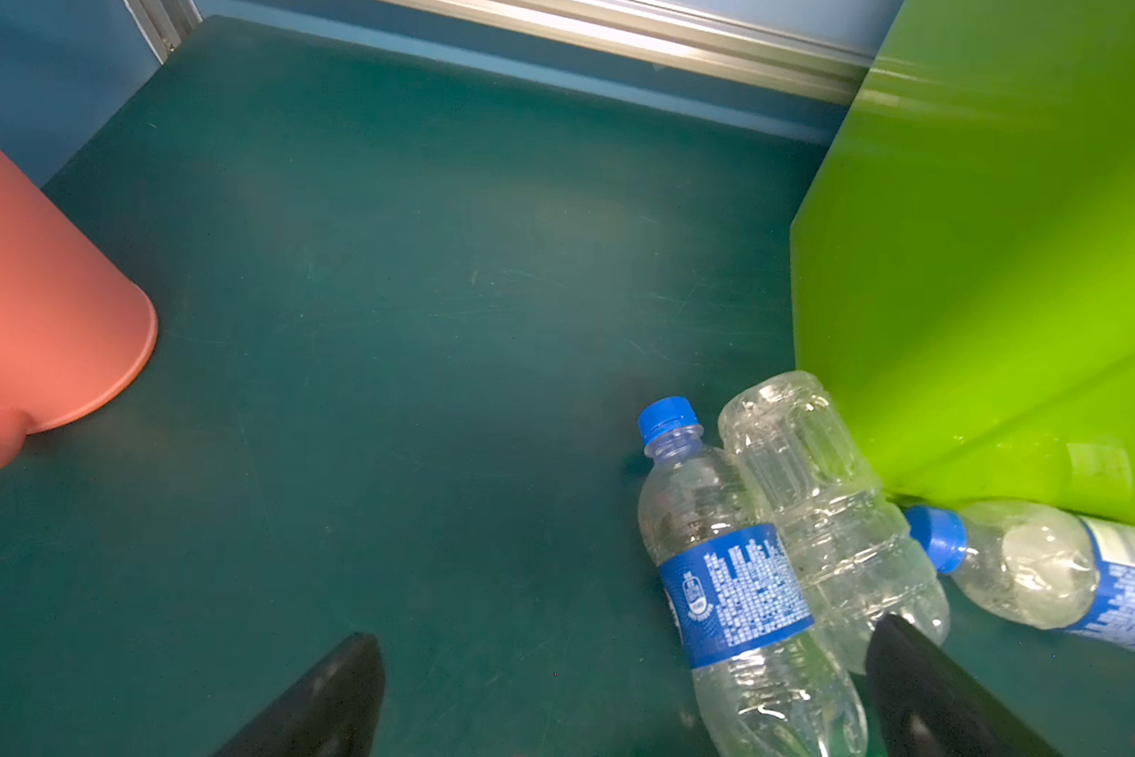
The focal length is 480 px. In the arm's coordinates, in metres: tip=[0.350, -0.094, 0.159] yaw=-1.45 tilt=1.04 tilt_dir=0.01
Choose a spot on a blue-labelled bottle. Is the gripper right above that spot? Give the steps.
Blue-labelled bottle: pixel (776, 693)
Going straight down, the gripper lands at: (553, 672)
Offset right in the image: about 0.081 m
Offset up in the image: about -0.009 m
Image right, in the arm's axes = (cos(yaw), sin(yaw)) = (cos(-1.45), sin(-1.45)) = (0.121, -0.993)
Image up, in the arm's axes = (-sin(yaw), cos(yaw)) = (0.993, 0.121)
Move = offset right * image right + offset up * image up = 0.081 * (0.121, -0.993) + (-0.009) * (0.993, 0.121) = (0.001, -0.082) m
Target = tip + move = (0.350, -0.094) + (0.001, -0.082) = (0.351, -0.176) m
Distance to move = sqrt(0.001^2 + (-0.082)^2) = 0.082 m
Lined up (within 0.02 m)? 0.082 >= 0.02, so no
